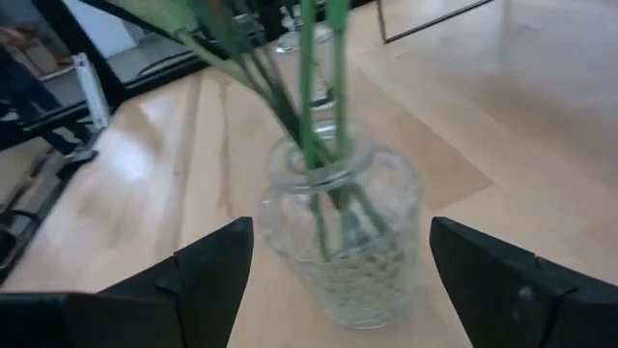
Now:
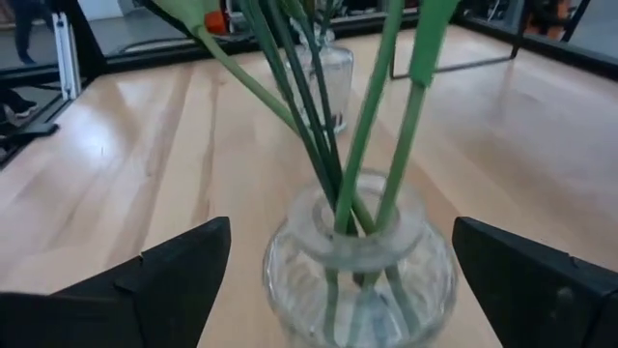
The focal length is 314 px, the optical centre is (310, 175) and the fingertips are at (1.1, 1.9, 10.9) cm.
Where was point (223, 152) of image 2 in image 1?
[237, 142]
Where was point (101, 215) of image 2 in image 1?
[143, 214]
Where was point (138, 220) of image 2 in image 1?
[174, 212]
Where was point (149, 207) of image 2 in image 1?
[181, 201]
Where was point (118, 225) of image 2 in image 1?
[158, 218]
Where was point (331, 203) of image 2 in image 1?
[300, 149]
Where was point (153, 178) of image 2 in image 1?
[180, 177]
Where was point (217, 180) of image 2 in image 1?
[234, 168]
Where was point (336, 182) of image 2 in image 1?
[298, 129]
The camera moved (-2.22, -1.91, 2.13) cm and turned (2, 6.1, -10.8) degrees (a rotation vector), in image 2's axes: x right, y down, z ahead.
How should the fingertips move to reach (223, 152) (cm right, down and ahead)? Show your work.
Same point in image 1: (237, 142)
Lens distortion: small
Without the rotation = (237, 142) rotated by (-2, -6.1, 10.8) degrees = (208, 136)
Parallax in y = 136 − 152 = -16 px
Pixels from centre = 136 − 175 = -39 px
Depth = (focal length × move down − pixels from centre × move ahead) / parallax = (314 × (-1.91) − (-39) × 2.13) / (-16) = (-599.74 − (-83.07)) / (-16) = -516.67 / (-16) = 32.3 cm
Right of the camera = (x − centre x) × depth / focal length = (223 − 310) × 32.3 / 314 = -8.9 cm
Down from the camera = (y − centre y) × depth / focal length = (152 − 175) × 32.3 / 314 = -2.4 cm
From the fingertips = (right, down, depth) − fingertips = (-8.9, -2.4, 32.3) − (1.1, 1.9, 10.9) = (-10.0, -4.3, 21.4) cm
Between the fingers? no
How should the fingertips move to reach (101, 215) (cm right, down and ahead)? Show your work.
Same point in image 1: (143, 214)
Lens distortion: small
Without the rotation = (143, 214) rotated by (-2, -6.1, 10.8) degrees = (91, 191)
Parallax in y = 191 − 215 = -24 px
Pixels from centre = 191 − 175 = 16 px
Depth = (focal length × move down − pixels from centre × move ahead) / parallax = (314 × (-1.91) − 16 × 2.13) / (-24) = (-599.74 − 34.08) / (-24) = -633.82 / (-24) = 26.4 cm
Right of the camera ≈ -17.8 cm
Down from the camera ≈ 3.3 cm
From the fingertips = (right, down, depth) − fingertips = (-17.8, 3.3, 26.4) − (1.1, 1.9, 10.9) = (-18.9, 1.4, 15.5) cm
Between the fingers? no
